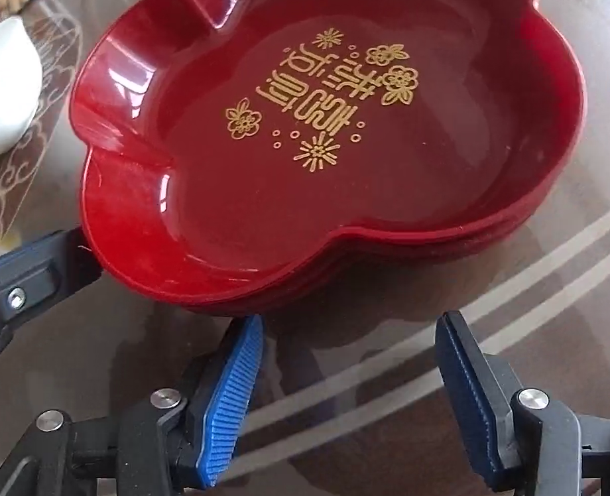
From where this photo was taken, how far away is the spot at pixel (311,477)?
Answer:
About 12.4cm from the camera.
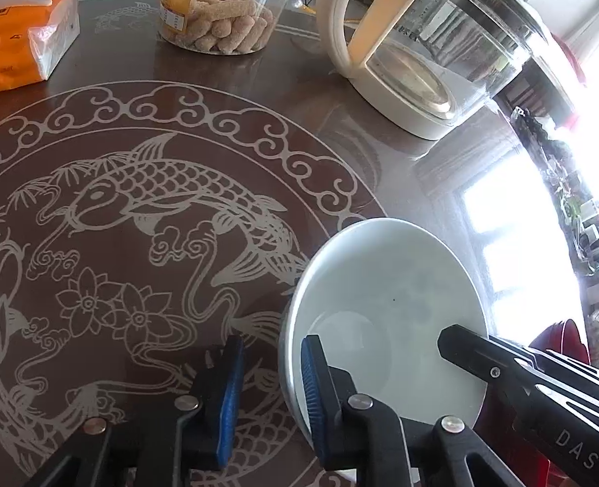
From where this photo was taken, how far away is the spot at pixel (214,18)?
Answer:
About 17.9cm from the camera.
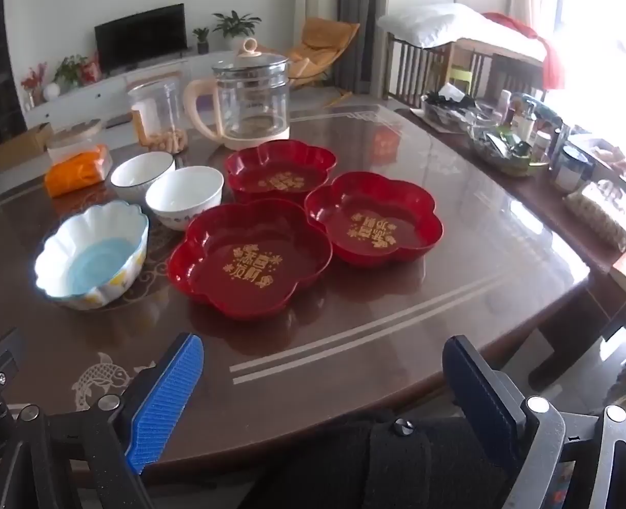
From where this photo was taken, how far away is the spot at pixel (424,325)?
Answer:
About 31.6cm from the camera.
